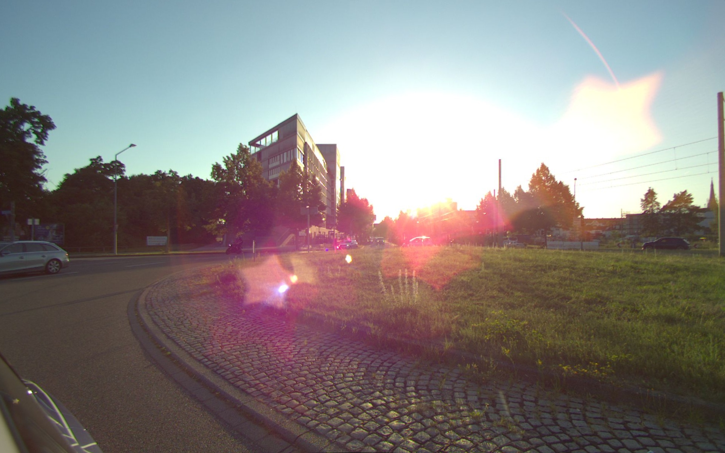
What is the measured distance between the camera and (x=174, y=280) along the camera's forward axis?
12.2m

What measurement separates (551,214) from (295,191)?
43.9 meters

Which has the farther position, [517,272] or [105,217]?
[105,217]

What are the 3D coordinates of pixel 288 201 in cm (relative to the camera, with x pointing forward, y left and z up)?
(5085, 925, 310)

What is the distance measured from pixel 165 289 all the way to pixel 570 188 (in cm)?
7154

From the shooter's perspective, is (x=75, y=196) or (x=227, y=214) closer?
(x=227, y=214)

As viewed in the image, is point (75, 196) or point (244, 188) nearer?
point (244, 188)

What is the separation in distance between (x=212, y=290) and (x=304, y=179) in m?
45.1

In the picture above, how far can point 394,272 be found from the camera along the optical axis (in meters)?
11.4

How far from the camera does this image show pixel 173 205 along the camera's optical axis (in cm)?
3981

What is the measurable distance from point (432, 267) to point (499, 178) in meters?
26.8

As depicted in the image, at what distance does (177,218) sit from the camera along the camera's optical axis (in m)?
41.8

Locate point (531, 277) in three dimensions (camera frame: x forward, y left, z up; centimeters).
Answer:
(984, -457, -134)

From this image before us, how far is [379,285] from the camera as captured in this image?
28.8 feet

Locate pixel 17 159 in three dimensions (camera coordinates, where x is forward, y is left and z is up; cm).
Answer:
(3759, 3383, 643)

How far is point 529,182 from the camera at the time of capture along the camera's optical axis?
71032mm

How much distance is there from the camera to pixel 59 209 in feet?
152

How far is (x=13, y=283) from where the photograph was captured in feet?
42.5

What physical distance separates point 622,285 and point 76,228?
5795 cm

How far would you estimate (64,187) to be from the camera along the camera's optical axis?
190 ft

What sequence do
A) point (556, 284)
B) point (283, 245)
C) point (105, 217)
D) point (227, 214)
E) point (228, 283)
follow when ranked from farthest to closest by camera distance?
1. point (283, 245)
2. point (105, 217)
3. point (227, 214)
4. point (228, 283)
5. point (556, 284)

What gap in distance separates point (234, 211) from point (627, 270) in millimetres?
39972

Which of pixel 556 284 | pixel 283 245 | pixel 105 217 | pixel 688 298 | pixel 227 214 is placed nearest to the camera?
pixel 688 298
